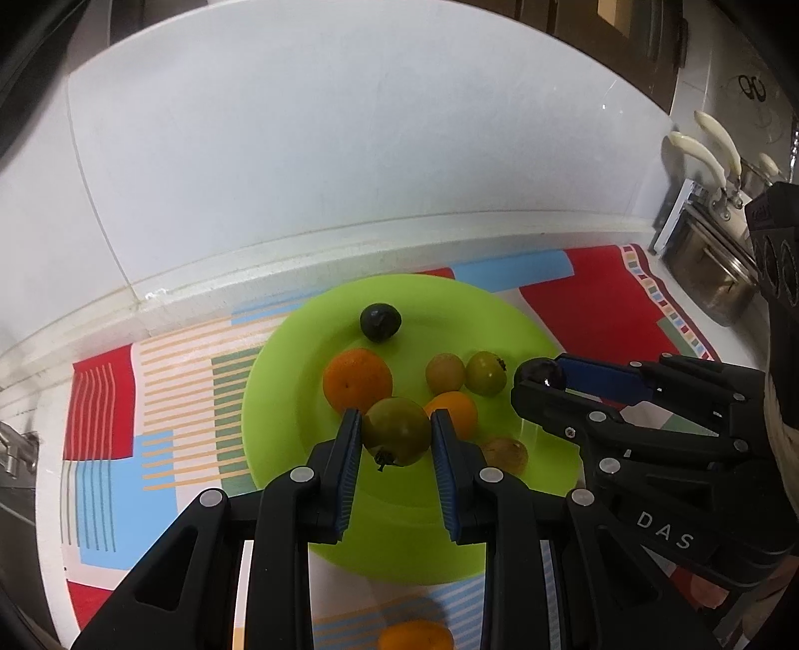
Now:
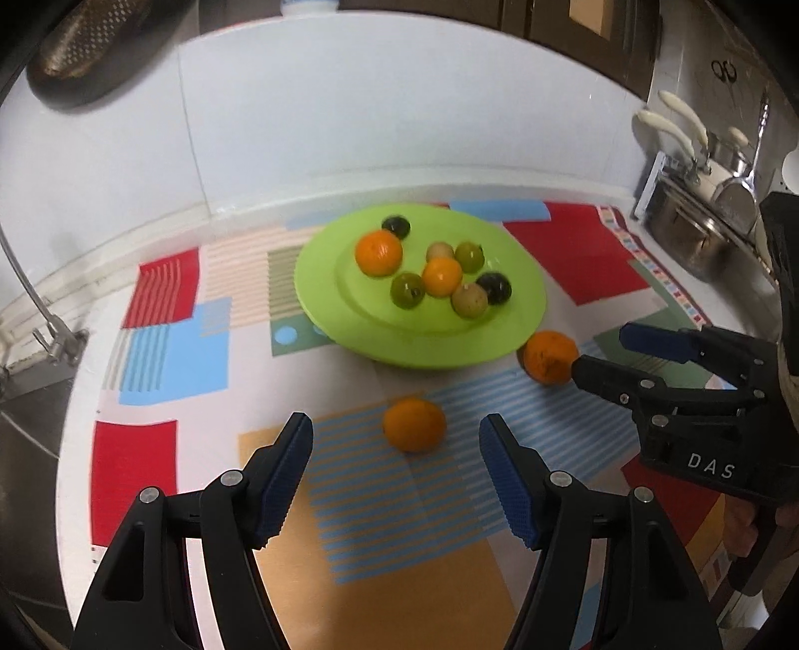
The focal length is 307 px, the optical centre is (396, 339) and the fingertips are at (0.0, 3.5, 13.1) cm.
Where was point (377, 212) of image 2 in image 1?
[354, 295]
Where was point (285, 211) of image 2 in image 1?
[229, 296]
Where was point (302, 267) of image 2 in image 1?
[254, 392]
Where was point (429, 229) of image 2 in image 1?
[427, 324]
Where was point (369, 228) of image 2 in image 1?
[344, 322]
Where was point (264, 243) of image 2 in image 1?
[206, 344]
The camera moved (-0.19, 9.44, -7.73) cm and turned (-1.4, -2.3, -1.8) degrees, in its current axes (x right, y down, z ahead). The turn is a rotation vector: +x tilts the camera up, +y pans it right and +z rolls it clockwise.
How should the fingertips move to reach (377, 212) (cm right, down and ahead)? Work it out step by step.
Match in image 1: (354, 295)
Lens distortion: too large to triangulate
Depth: about 31.3 cm
Right of the camera: about -2.0 cm
Down from the camera: about -13.7 cm
Offset = (right, down, depth) - fingertips = (-2.0, -13.7, 31.3) - (0.0, 3.5, 13.1) = (-2.0, -17.2, 18.2) cm
Between the fingers? no
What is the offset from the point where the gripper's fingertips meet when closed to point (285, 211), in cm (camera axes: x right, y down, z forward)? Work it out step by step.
Match in image 1: (229, 296)
Lens distortion: too large to triangulate
Depth: about 29.4 cm
Right of the camera: about -11.9 cm
Down from the camera: about -13.7 cm
Offset = (right, down, depth) - fingertips = (-11.9, -13.7, 29.4) - (0.0, 3.5, 13.1) = (-11.9, -17.2, 16.3) cm
Between the fingers? no
